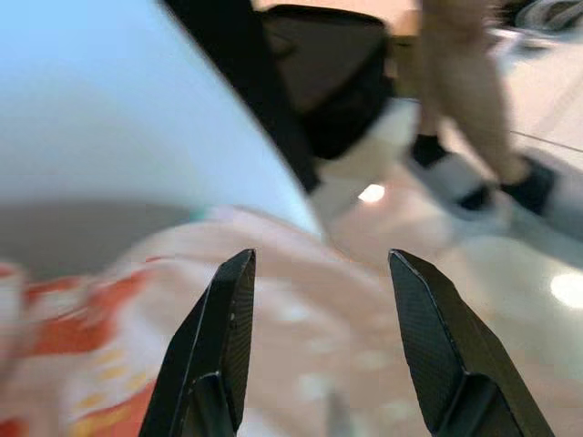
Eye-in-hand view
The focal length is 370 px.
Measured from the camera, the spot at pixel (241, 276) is 3.8 inches away.
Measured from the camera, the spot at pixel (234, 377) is 3.1 inches away.
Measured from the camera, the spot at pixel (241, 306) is 3.6 inches away.
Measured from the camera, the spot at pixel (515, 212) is 34.2 inches away.
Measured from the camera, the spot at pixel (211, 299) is 3.4 inches away.
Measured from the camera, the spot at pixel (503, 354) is 2.9 inches away.
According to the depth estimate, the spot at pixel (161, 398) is 2.6 inches from the camera.
